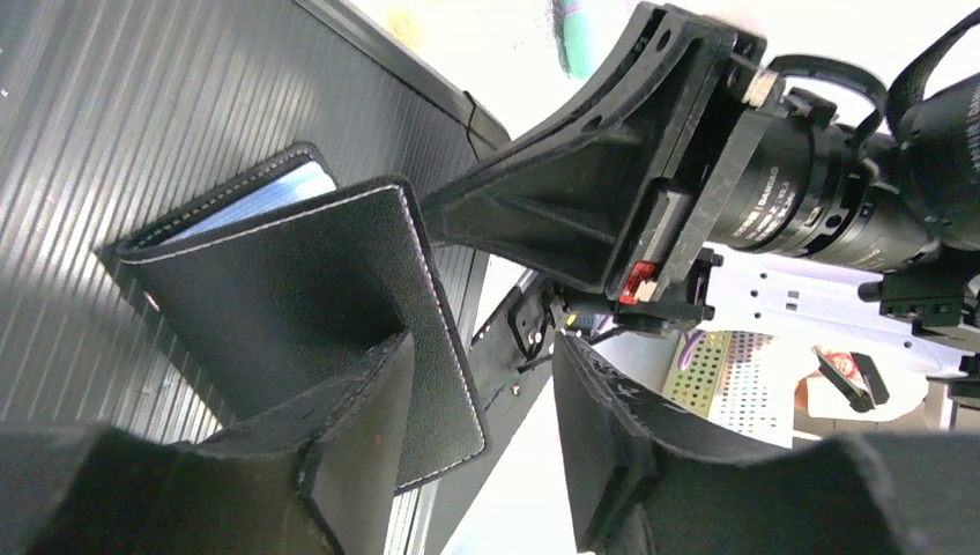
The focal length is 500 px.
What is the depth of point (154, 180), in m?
0.145
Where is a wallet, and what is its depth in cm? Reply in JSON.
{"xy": [283, 268], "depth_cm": 13.0}
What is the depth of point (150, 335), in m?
0.147
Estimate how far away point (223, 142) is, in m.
0.158
